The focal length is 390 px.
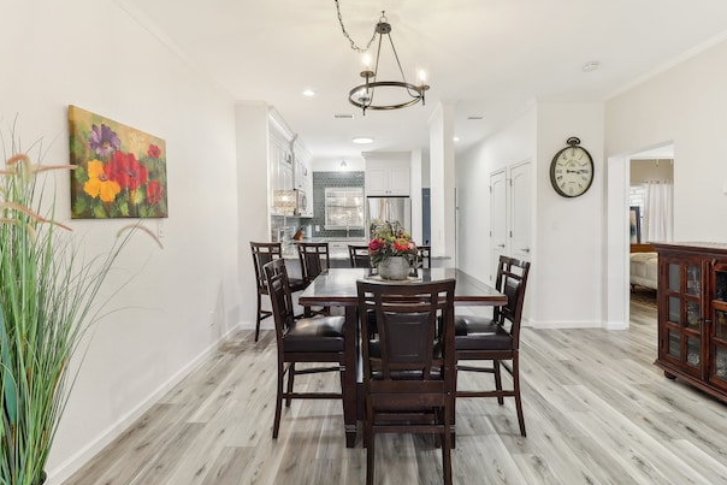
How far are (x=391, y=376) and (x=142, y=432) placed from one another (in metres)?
1.65

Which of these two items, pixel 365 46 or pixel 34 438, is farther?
pixel 365 46

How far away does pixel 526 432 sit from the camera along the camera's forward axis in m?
2.33

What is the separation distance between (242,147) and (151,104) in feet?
5.70

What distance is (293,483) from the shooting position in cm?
193

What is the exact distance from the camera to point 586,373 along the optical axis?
322 cm

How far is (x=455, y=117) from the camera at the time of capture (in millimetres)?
5161

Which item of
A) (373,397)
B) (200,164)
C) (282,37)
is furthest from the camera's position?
(200,164)

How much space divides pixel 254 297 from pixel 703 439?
13.4ft

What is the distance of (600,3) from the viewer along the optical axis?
2.48 meters

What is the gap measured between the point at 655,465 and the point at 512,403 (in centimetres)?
87

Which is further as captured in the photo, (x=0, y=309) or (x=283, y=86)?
(x=283, y=86)

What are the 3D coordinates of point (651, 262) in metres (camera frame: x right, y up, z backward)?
(4.56, -0.32, -6.08)

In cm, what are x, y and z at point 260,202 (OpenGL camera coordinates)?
(-120, 46, -456)

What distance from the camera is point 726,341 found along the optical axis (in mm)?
2562

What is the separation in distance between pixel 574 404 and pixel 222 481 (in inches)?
90.3

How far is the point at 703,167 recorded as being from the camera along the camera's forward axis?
313 centimetres

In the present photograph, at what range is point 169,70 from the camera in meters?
3.02

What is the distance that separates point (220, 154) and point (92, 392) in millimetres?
2577

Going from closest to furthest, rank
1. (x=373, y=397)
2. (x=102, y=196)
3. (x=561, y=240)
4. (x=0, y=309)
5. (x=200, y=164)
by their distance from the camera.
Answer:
(x=0, y=309), (x=373, y=397), (x=102, y=196), (x=200, y=164), (x=561, y=240)

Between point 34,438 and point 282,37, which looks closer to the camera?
point 34,438

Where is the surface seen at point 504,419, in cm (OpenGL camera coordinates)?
(92, -115, -252)

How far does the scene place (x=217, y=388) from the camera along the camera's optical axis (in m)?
3.05
